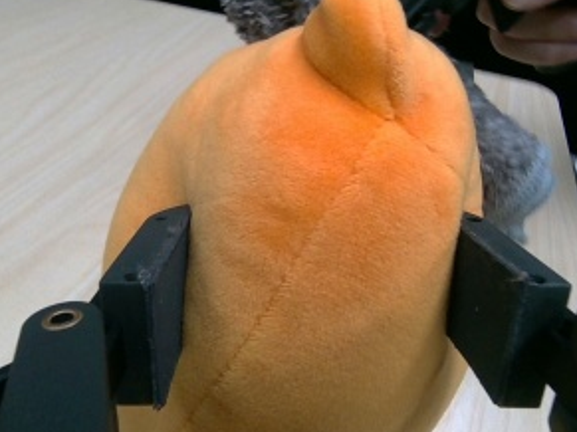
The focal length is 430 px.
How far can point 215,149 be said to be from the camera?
0.275 feet

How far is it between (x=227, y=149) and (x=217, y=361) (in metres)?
0.039

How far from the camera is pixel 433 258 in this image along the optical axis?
0.079 meters

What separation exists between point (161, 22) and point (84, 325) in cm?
44.6

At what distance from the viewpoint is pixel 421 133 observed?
8.0 cm

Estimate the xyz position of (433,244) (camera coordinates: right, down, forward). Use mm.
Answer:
(26, 5, 79)

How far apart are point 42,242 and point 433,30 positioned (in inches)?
7.92

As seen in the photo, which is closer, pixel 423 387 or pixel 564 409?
pixel 564 409

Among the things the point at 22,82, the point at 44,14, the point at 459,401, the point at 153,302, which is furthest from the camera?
the point at 44,14

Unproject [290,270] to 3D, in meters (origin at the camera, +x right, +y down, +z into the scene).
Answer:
(0.000, 0.010, 0.076)

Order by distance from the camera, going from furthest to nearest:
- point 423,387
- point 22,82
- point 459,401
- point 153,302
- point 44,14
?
point 44,14, point 22,82, point 459,401, point 423,387, point 153,302

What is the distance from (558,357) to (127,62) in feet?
1.241

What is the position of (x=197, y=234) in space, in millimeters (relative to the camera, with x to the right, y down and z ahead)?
(-18, 4, 83)

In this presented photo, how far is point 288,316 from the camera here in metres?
0.075

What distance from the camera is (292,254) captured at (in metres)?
0.076

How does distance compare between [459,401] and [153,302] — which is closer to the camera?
[153,302]

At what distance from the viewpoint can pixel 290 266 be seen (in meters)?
0.076

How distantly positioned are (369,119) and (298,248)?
2.7 cm

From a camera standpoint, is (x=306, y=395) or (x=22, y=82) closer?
(x=306, y=395)

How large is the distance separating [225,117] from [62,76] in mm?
315

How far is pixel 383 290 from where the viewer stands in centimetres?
7.6

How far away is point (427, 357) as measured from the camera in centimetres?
8.4

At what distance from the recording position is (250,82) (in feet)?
0.279
